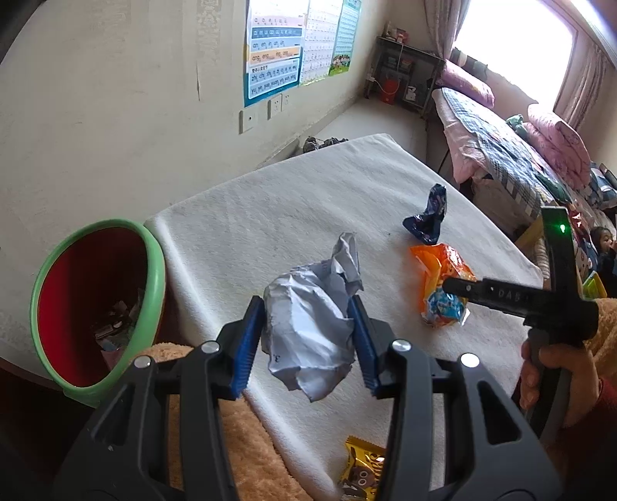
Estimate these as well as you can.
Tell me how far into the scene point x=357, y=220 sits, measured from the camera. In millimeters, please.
338 mm
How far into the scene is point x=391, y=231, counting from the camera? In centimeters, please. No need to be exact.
33 cm
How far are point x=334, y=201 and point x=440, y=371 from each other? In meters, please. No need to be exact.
0.31 m
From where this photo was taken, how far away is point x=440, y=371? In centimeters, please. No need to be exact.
6 cm
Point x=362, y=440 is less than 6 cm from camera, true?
no
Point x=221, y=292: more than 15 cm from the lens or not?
yes
